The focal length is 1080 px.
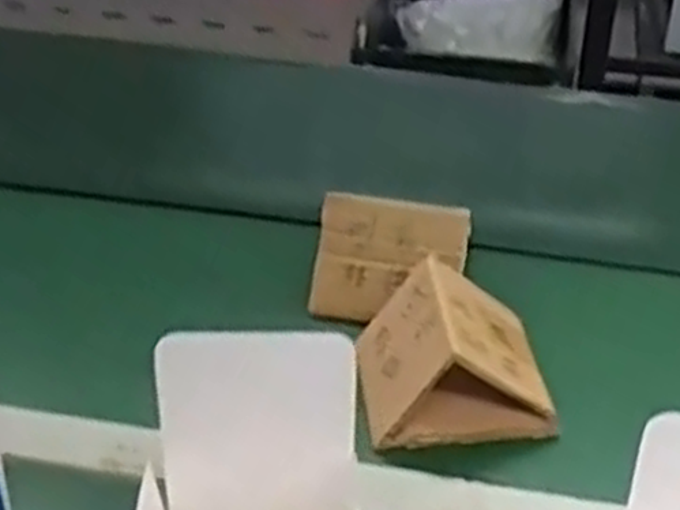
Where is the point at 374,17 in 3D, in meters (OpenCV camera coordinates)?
(0.089, -0.616, 2.806)

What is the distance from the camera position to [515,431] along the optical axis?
649 millimetres

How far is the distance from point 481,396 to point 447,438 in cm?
3.7

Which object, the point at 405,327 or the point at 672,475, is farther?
the point at 405,327

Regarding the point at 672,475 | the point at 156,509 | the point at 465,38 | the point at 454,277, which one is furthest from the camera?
the point at 465,38

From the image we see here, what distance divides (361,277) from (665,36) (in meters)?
1.693

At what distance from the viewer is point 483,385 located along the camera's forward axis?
63.1 cm

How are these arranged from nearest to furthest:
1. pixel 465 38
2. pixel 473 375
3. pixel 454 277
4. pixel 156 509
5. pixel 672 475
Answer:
1. pixel 672 475
2. pixel 156 509
3. pixel 473 375
4. pixel 454 277
5. pixel 465 38

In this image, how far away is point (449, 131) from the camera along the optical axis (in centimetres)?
116.7

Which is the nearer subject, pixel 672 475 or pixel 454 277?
pixel 672 475

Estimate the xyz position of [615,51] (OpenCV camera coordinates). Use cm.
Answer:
(57.8, -42.7, 224.7)

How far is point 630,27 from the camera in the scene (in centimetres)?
225.3

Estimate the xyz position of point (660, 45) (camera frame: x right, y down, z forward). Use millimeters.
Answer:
(673, -440, 2247)

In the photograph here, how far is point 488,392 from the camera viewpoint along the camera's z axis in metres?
0.636

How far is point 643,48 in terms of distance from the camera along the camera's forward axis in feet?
7.564

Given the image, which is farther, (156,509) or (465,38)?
(465,38)

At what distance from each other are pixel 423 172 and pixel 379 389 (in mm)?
524

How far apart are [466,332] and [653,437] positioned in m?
0.251

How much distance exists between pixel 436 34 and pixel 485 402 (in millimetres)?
2328

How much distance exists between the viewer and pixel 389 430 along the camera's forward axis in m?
0.638

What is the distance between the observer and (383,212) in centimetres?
74.7

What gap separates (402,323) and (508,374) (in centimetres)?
7.6

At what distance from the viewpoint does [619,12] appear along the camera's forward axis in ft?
7.433
